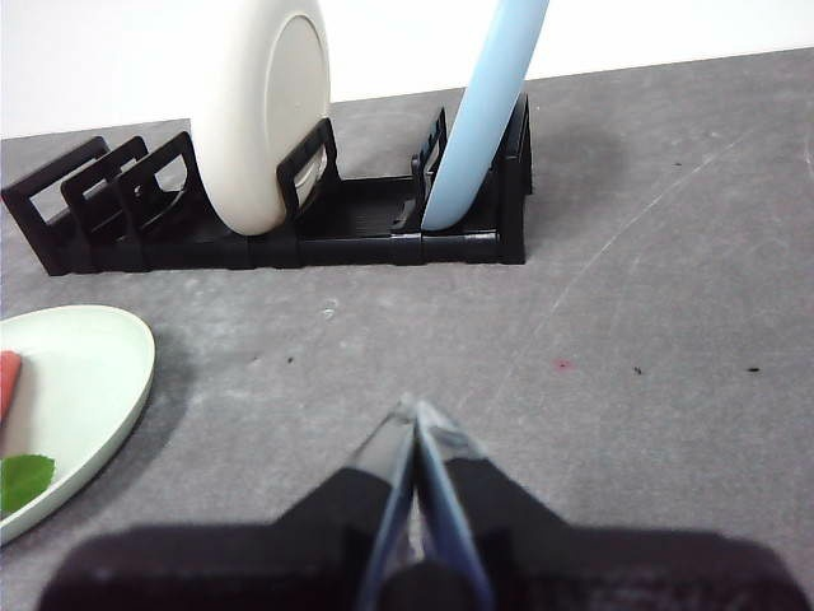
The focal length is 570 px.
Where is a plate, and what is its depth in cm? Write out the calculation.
Position in the image: (490, 98)
Edge pixels: (460, 105), (508, 123)
Span in the image = √((508 − 460)² + (123 − 105)²) = 51 px
Actual span ≈ 3.0 cm
Depth = focal length × actual span ÷ span in the image = 570 × 3.0 ÷ 51 = 33.5 cm
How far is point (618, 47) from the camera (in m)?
0.69
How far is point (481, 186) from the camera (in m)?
0.39
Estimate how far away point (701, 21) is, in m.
0.66
